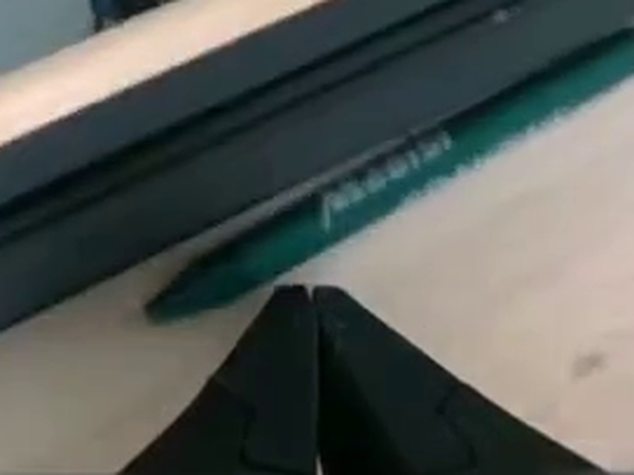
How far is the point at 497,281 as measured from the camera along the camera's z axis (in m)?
0.117

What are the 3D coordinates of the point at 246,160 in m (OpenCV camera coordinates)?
(-0.009, -0.010, 0.097)

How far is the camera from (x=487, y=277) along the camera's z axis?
0.382 ft

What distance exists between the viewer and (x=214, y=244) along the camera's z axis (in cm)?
10.5

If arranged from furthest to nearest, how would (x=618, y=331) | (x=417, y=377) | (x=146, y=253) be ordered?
(x=618, y=331), (x=146, y=253), (x=417, y=377)

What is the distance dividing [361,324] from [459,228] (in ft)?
0.098

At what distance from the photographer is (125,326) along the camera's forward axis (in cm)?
10.2

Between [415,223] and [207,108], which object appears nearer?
[207,108]

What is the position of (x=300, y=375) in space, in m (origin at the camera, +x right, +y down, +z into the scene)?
(-0.002, 0.014, 0.078)

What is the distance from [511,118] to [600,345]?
37mm

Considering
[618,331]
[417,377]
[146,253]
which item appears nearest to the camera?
[417,377]

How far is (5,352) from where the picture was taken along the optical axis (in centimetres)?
9.8

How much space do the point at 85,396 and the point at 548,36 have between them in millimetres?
83

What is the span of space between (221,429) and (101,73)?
0.047 meters

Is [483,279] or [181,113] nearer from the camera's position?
[181,113]

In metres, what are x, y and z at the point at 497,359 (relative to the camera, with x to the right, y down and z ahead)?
(0.026, 0.018, 0.116)

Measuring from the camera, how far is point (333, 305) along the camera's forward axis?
0.328ft

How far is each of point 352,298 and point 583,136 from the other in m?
0.047

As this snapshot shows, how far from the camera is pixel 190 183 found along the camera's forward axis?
9.5cm

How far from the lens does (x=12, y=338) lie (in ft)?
0.324

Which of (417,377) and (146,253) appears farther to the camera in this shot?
(146,253)

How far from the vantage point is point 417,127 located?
4.34 inches

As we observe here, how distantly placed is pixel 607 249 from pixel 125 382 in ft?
0.247
